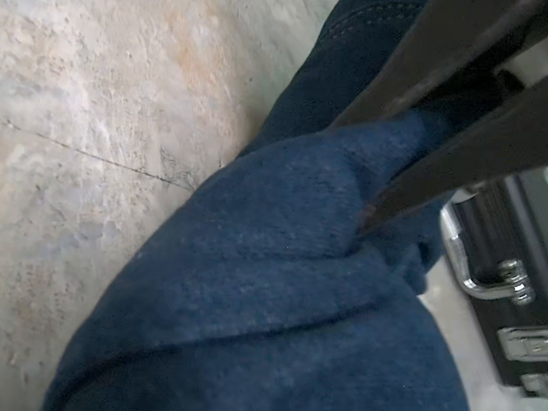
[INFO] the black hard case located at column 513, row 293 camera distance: 16 in
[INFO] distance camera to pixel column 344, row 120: 5 in
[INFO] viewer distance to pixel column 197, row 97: 7 in
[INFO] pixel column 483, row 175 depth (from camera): 4 in
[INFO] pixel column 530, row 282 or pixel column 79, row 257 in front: Pixel column 79, row 257
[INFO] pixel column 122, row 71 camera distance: 6 in
